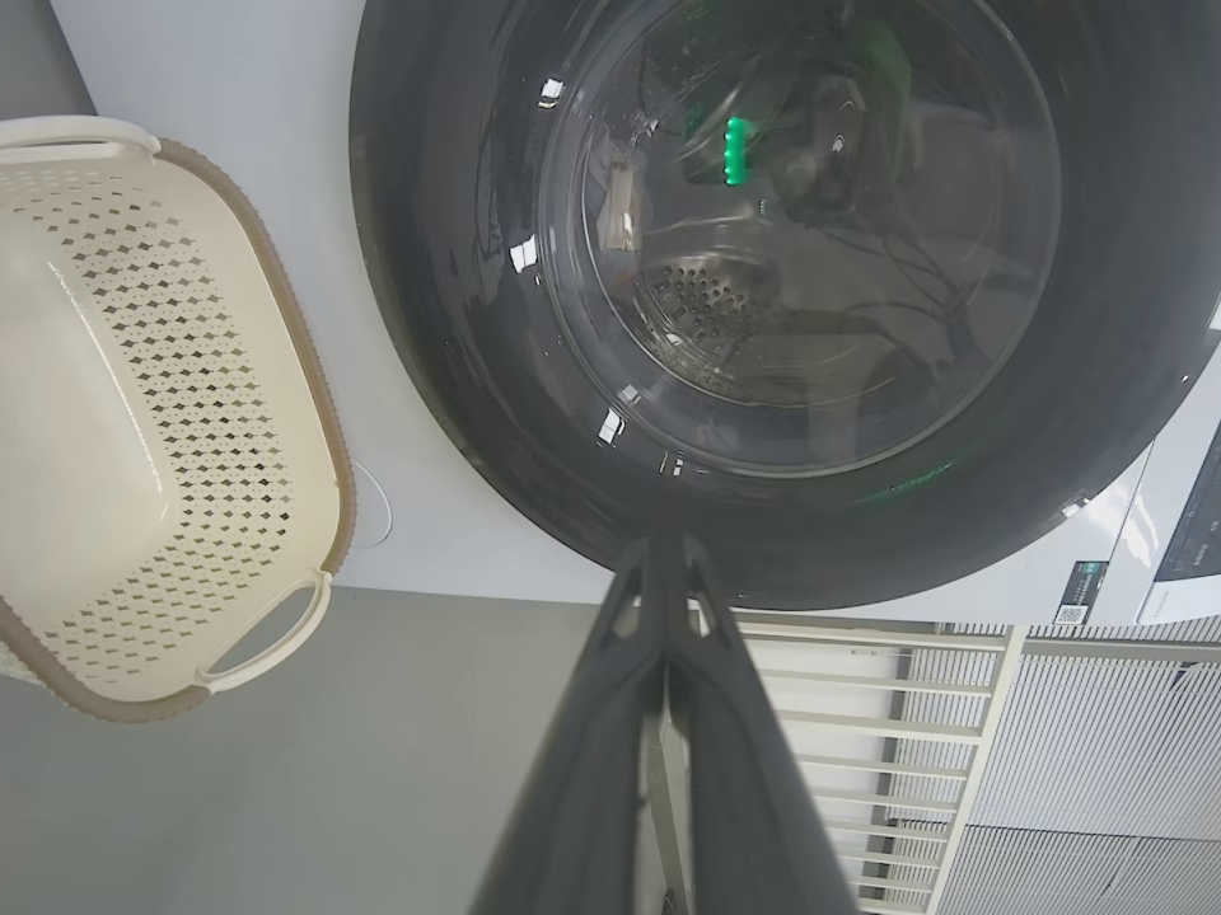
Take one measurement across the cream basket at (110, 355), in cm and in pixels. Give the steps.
Physical span ≈ 29.0 cm
Edges: (110, 120), (110, 718)
Span in pixels = 718 − 120 = 598 px
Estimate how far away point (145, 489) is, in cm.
43.2
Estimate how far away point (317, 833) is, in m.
0.574
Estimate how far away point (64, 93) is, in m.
0.362
